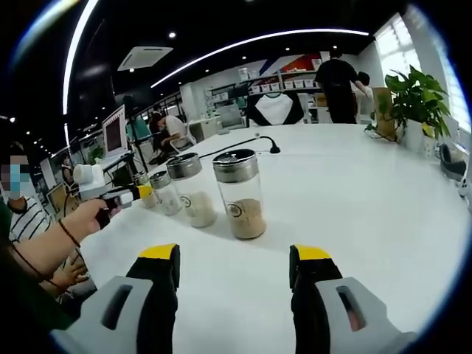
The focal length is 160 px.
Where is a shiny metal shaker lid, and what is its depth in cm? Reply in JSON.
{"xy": [234, 166], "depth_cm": 16.5}
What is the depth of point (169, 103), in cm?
547.0
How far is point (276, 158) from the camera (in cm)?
47.4
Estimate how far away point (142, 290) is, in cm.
4.7
